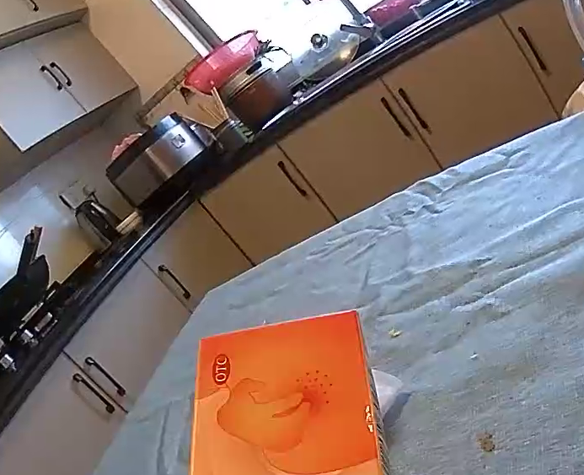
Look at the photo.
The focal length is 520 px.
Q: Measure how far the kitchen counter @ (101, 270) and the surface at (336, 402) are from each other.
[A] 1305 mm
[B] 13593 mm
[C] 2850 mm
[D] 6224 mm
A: [A]
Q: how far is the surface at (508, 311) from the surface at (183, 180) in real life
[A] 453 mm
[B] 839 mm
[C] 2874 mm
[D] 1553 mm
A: [D]
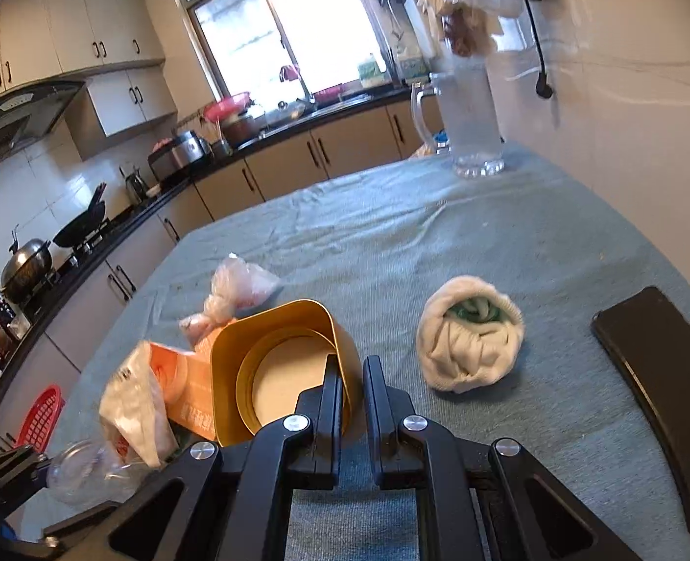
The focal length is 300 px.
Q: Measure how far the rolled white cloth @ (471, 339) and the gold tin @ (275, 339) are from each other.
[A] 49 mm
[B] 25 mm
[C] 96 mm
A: [C]
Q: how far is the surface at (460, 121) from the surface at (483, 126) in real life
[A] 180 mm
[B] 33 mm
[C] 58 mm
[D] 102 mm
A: [B]
